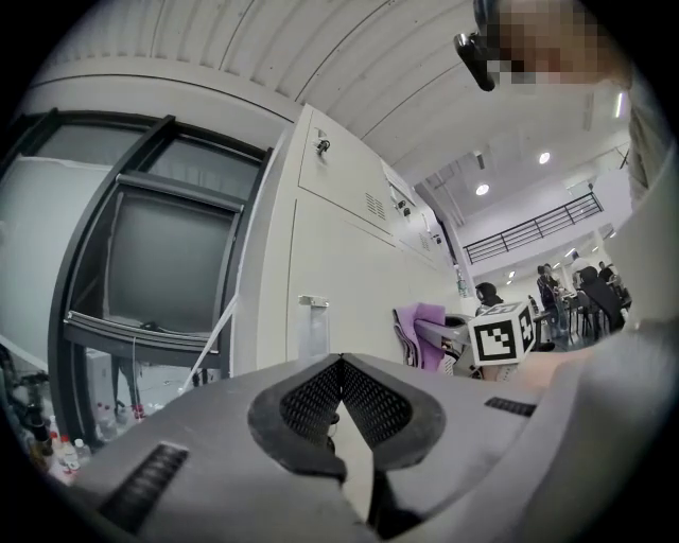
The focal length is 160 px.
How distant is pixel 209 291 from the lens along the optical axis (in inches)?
27.90

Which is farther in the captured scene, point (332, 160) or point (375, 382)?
point (332, 160)

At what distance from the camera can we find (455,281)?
2.535 feet

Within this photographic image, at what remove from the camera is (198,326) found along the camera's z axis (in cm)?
64.0

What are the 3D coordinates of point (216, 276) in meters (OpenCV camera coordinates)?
(-0.670, 0.025, 0.746)

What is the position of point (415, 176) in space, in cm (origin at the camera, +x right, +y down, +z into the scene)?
(83.6, -106.2, 153.9)

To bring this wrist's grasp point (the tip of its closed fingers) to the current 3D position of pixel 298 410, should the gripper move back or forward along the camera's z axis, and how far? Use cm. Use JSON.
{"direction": "back", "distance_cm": 4.6}

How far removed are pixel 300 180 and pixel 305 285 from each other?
184mm

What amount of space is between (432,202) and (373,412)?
19.233 ft

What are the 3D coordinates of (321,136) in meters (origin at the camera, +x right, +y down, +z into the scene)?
(-0.049, -0.363, 0.352)

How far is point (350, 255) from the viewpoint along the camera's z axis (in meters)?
0.268

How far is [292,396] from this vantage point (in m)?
0.062

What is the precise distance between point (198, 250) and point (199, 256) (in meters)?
0.032

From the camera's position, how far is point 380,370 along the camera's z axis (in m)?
0.083

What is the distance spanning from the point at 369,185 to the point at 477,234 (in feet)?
22.467

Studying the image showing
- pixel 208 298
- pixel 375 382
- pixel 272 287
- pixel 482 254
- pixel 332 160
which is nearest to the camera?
pixel 375 382

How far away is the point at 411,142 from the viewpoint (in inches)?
53.36

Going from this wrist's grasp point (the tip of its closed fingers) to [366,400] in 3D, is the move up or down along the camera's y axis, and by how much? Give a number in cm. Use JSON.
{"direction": "down", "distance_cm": 2.2}

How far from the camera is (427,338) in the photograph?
25.9 centimetres

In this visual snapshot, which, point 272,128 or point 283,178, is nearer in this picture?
point 283,178

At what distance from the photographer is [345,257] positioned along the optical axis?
258mm

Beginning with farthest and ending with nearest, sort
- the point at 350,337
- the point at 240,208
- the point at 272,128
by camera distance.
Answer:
the point at 272,128 > the point at 240,208 > the point at 350,337

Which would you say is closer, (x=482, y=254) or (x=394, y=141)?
(x=394, y=141)

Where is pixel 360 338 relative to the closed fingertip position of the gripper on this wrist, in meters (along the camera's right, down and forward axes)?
(0.021, 0.046, 0.114)

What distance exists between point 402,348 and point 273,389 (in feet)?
0.931

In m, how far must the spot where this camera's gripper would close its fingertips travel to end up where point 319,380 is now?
0.035

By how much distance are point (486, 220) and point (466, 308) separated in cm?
655.5
